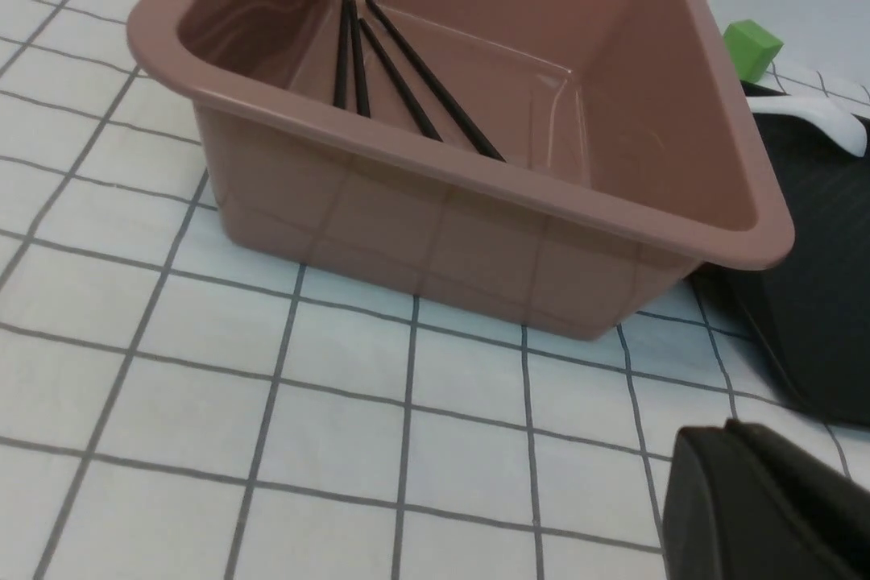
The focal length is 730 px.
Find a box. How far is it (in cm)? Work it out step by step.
Pixel: (439, 218)
Endpoints: (209, 169), (772, 169)
Size in the image = 772 - 209 = 563 px
Real size: about 20.7 cm
Distance = focal length * real size / size in the image = 730 * 20.7 / 563 = 26.8 cm
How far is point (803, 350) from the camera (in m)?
0.34
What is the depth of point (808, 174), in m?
0.48
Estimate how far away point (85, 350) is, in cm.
23.8
